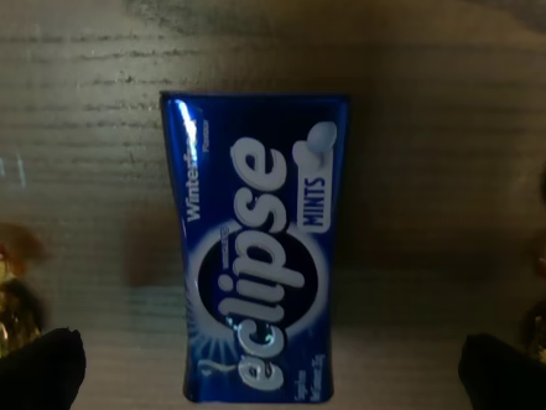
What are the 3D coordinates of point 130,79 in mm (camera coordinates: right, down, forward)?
(-35, -31, 101)

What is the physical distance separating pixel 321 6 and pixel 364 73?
0.02 meters

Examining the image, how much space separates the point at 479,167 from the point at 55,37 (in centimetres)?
11.3

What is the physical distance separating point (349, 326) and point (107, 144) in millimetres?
85

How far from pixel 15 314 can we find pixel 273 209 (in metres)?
0.08

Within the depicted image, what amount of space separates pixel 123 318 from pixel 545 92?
0.13 metres

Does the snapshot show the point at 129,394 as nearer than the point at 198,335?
No

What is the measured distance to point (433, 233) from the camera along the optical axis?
113mm

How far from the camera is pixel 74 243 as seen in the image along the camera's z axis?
11.3cm

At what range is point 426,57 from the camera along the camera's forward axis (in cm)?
10.0

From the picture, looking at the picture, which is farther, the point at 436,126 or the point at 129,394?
the point at 129,394

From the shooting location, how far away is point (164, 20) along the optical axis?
0.10m

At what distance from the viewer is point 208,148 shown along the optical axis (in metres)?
0.08

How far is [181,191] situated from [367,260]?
0.06 m

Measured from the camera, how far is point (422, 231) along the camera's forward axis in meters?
0.11

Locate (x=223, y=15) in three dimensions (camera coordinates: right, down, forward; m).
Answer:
(-0.012, -0.045, 0.097)

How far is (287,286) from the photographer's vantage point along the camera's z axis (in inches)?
3.55

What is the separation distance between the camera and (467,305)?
0.390 feet

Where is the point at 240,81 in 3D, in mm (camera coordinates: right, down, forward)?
(-8, -31, 101)

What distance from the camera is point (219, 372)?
9.5cm
